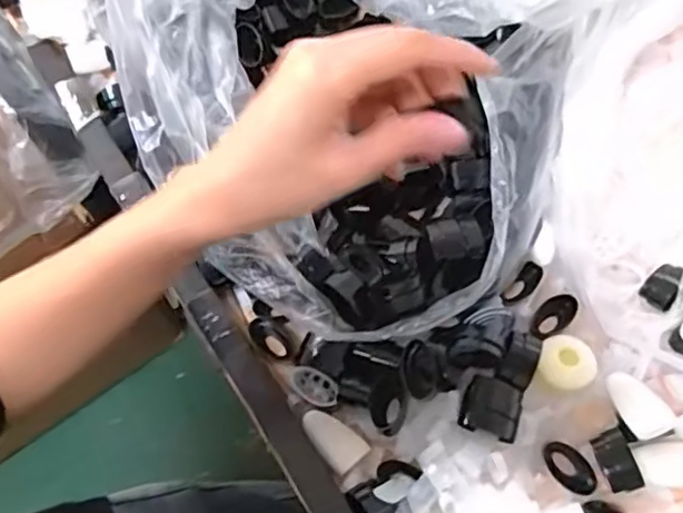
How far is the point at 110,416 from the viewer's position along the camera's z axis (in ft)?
3.420

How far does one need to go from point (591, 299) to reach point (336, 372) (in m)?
0.161

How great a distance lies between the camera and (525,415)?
38.5 centimetres

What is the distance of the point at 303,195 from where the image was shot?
12.10 inches

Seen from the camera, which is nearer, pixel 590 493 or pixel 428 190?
pixel 590 493

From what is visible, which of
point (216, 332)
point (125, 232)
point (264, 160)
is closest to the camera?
point (264, 160)

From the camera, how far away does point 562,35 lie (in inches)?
17.63

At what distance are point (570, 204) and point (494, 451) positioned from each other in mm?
156

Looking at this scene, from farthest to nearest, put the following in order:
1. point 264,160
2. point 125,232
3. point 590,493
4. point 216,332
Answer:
point 216,332 > point 590,493 > point 125,232 > point 264,160

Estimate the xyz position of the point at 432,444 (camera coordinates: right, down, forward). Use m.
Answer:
(0.051, 0.106, 0.377)

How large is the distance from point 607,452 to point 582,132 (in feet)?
0.633

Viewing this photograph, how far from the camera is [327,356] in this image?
1.315 feet

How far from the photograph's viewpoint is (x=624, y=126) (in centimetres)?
44.0

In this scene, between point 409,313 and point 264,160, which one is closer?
point 264,160

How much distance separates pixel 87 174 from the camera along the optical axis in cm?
63.6

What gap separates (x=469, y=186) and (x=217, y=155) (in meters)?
0.186

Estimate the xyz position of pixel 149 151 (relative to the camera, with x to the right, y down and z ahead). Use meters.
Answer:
(-0.112, -0.061, 0.395)

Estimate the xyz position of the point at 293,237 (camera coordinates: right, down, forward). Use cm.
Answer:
(-3.1, -1.2, 42.7)

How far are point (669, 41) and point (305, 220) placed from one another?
30.8cm

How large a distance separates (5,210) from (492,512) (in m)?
0.477

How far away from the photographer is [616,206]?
0.427 m

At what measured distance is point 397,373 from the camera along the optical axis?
39.1cm

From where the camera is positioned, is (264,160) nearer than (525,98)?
Yes
